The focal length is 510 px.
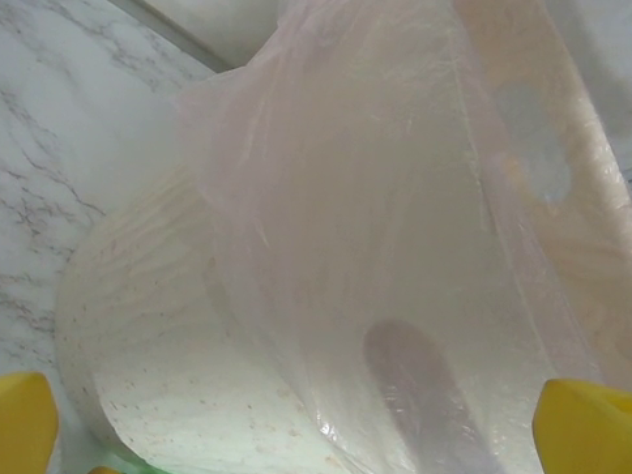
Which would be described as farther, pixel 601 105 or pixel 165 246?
pixel 601 105

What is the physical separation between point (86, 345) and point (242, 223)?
0.177 meters

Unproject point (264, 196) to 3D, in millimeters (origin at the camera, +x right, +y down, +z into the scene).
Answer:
(-17, -13, 165)

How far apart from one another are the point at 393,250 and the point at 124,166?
1.046 ft

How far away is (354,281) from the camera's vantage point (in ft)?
0.505

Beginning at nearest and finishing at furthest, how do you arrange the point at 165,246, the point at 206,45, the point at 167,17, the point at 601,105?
the point at 165,246
the point at 167,17
the point at 206,45
the point at 601,105

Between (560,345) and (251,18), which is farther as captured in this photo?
(251,18)

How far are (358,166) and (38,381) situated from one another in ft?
0.329

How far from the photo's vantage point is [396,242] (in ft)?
0.474

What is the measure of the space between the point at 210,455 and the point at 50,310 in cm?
15.7

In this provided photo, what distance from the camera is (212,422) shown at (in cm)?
23.0

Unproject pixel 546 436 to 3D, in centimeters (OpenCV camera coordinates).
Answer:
(4.2, 3.6, 9.3)

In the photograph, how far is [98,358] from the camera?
0.923 feet

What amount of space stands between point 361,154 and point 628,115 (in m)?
0.636

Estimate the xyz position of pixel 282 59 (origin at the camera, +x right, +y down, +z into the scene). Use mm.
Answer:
(-12, -61, 177)

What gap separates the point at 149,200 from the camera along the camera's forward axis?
0.270 metres

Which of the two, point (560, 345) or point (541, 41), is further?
point (541, 41)

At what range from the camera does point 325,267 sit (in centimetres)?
15.8

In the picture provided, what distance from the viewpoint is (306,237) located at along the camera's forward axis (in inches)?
6.30

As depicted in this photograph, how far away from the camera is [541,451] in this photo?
0.096m

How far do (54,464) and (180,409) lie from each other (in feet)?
0.252

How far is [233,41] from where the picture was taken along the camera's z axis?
1.768 feet

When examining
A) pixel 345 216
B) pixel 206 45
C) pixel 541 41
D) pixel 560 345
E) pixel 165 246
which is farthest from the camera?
pixel 206 45
